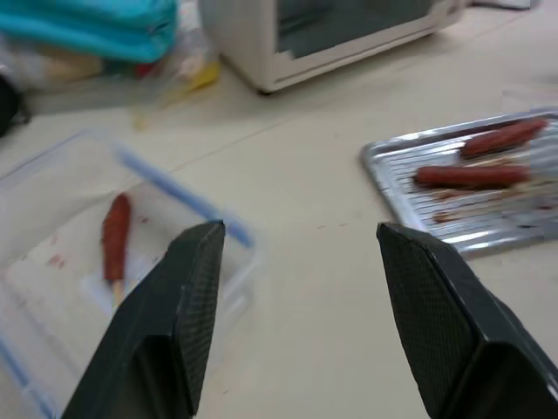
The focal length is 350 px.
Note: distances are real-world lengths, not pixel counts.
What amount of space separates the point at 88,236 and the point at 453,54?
0.50 m

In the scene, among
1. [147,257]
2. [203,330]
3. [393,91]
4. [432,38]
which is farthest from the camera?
[432,38]

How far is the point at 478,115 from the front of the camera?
1.220 ft

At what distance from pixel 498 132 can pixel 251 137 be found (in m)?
0.25

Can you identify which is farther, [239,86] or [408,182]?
[239,86]

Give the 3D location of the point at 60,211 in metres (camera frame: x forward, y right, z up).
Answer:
(0.322, -0.203, 0.000)

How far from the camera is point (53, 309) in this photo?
0.26m

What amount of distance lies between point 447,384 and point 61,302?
28.0 cm

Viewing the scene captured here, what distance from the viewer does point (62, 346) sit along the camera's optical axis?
23.6 centimetres

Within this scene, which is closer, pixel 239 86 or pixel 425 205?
pixel 425 205

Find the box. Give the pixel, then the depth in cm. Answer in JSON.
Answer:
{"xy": [52, 350], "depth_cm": 23.5}

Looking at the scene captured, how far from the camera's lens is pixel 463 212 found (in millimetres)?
283

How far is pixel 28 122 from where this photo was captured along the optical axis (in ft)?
1.38

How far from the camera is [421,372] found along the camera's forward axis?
0.07 m

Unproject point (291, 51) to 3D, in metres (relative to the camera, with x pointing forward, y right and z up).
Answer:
(0.371, 0.017, 0.175)

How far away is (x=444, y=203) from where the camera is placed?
291 millimetres

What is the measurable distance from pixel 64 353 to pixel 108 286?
2.07 inches

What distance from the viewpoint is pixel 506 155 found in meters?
0.33
